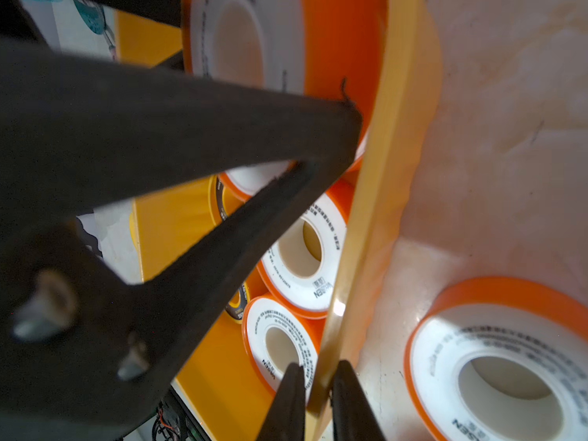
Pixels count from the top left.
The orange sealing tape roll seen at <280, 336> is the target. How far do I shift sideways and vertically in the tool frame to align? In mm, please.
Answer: The sideways and vertical offset from the gripper's axis to the orange sealing tape roll seen at <280, 336> is 26 millimeters left and 49 millimeters down.
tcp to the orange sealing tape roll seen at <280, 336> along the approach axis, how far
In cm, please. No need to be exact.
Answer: Approx. 6 centimeters.
